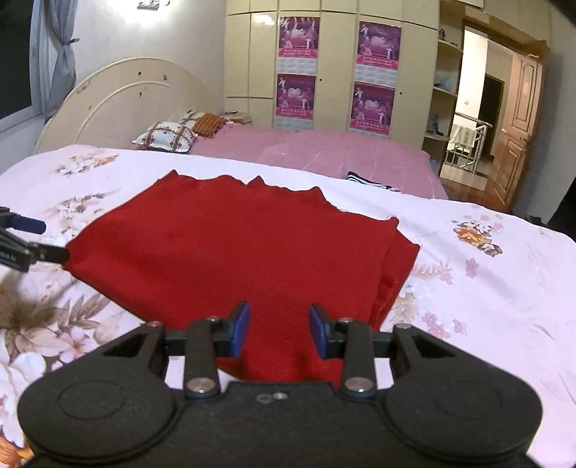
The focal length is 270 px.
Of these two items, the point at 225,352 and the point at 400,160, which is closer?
the point at 225,352

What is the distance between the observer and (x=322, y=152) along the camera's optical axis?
135.0cm

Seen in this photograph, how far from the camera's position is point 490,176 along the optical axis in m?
2.507

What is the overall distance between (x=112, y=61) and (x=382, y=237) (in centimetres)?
189.7

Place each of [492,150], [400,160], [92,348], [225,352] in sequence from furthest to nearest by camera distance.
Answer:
[492,150]
[400,160]
[92,348]
[225,352]

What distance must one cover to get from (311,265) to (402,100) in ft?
7.952

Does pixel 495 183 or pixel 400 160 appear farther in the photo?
pixel 495 183

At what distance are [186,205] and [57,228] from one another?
235 millimetres

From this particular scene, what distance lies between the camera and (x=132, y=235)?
293mm

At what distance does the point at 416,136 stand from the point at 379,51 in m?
0.871

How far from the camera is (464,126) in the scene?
325.5 cm

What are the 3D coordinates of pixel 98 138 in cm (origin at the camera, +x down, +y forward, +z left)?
(-66.8, 125.1, 114.3)

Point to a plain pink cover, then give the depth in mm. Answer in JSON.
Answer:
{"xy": [324, 151], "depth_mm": 1366}

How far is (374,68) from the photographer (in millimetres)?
1904

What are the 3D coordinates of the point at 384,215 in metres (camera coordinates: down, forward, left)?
(-0.045, 0.366, -0.145)

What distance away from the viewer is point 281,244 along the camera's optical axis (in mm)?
300

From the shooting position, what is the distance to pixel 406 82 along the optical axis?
1.885 metres

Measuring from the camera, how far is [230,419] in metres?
0.048
